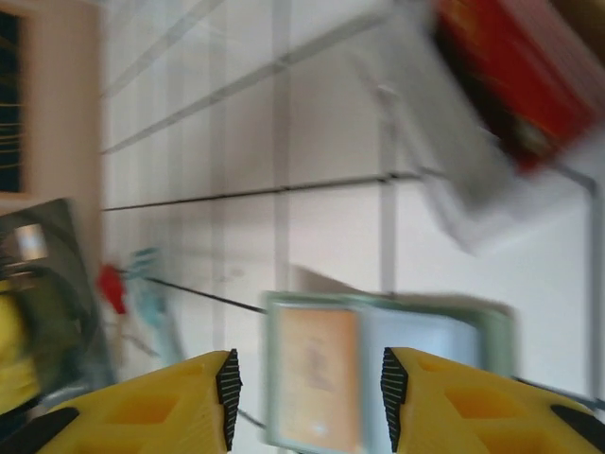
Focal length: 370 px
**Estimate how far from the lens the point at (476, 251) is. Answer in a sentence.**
Its depth is about 18.4cm.

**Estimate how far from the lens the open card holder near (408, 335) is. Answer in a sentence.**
Its depth is about 21.1cm.

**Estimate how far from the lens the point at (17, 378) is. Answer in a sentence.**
Its depth is about 14.7cm.

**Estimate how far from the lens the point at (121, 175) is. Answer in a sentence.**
Its depth is about 59.5cm.

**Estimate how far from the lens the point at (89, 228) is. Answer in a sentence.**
Its depth is about 70.3cm.

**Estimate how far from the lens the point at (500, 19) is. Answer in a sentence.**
Its depth is about 17.2cm.

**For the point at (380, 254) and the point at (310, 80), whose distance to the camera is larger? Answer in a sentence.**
The point at (310, 80), it's more distant.

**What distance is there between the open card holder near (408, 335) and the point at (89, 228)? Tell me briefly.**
Close to 67.9cm.

